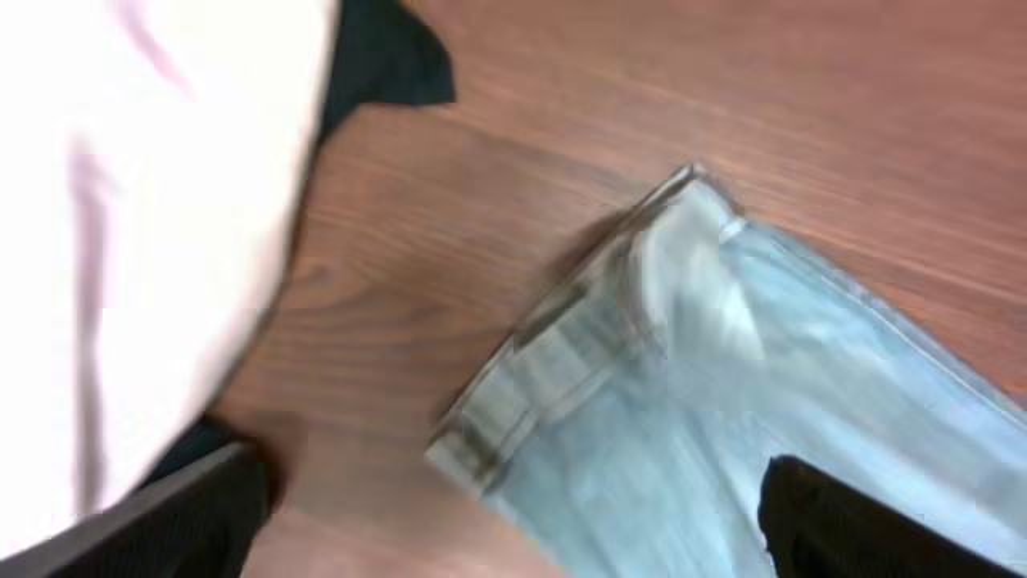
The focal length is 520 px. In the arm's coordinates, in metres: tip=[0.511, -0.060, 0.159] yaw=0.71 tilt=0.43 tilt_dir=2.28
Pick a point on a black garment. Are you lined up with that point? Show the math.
Black garment: at (390, 63)
Going straight down, the gripper lands at: (512, 350)
Offset right in the image ≈ -0.060 m
Offset up in the image ≈ 0.140 m
Image right, in the arm's axes = (cos(yaw), sin(yaw)) = (cos(0.71), sin(0.71)) = (0.758, 0.652)
Image up, in the arm's axes = (-sin(yaw), cos(yaw)) = (-0.652, 0.758)
Move = offset right · image right + offset up · image up = -0.060 · (0.758, 0.652) + 0.140 · (-0.652, 0.758) = (-0.137, 0.067) m
Goal = tip + move = (0.511, -0.060) + (-0.137, 0.067) = (0.374, 0.007) m
Distance to move = √((-0.137)² + 0.067²) = 0.153 m
Lined up (within 0.02 m)? 0.153 ≥ 0.02, so no
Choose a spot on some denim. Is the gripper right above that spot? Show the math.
Denim: at (711, 358)
Going straight down, the gripper lands at: (512, 350)
Offset right in the image ≈ 0.101 m
Offset up in the image ≈ -0.002 m
Image right, in the arm's axes = (cos(yaw), sin(yaw)) = (cos(0.71), sin(0.71)) = (0.758, 0.652)
Image up, in the arm's axes = (-sin(yaw), cos(yaw)) = (-0.652, 0.758)
Move = offset right · image right + offset up · image up = 0.101 · (0.758, 0.652) + (-0.002) · (-0.652, 0.758) = (0.078, 0.064) m
Goal = tip + move = (0.511, -0.060) + (0.078, 0.064) = (0.589, 0.004) m
Distance to move = √(0.078² + 0.064²) = 0.101 m
Lined up (within 0.02 m)? 0.101 ≥ 0.02, so no
